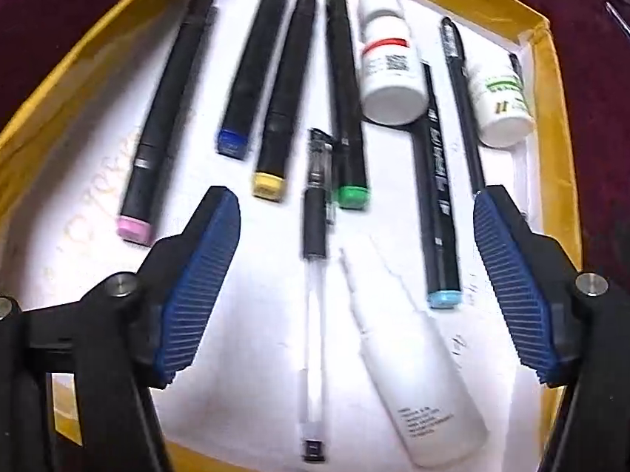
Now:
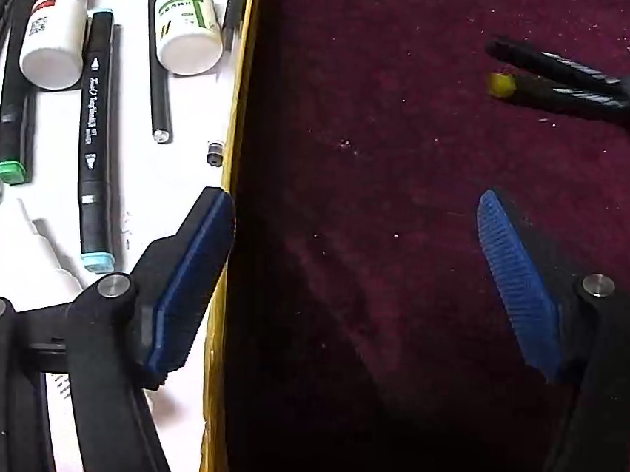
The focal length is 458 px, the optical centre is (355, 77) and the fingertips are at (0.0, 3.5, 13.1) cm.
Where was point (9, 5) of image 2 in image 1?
[318, 15]
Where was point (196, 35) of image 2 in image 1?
[524, 120]
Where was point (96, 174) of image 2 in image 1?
[448, 221]
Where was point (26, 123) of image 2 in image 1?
[361, 150]
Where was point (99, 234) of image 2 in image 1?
[455, 276]
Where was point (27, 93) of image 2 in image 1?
[359, 120]
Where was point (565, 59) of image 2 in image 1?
out of view
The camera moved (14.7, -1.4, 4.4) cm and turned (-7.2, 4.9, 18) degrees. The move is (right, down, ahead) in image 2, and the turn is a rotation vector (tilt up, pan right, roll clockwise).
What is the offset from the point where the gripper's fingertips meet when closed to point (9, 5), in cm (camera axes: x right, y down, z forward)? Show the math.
Same point in image 1: (318, 15)
Lens distortion: too large to triangulate
Depth ~ 21.4 cm
Right of the camera ~ -20.7 cm
Down from the camera ~ -4.3 cm
Offset = (right, down, depth) - fingertips = (-20.7, -4.3, 21.4) - (0.0, 3.5, 13.1) = (-20.7, -7.8, 8.3) cm
Between the fingers? no
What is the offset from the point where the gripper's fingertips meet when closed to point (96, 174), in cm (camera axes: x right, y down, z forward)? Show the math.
Same point in image 1: (448, 221)
Lens distortion: too large to triangulate
Depth ~ 16.4 cm
Right of the camera ~ -10.7 cm
Down from the camera ~ 4.0 cm
Offset = (right, down, depth) - fingertips = (-10.7, 4.0, 16.4) - (0.0, 3.5, 13.1) = (-10.7, 0.5, 3.3) cm
Between the fingers? no
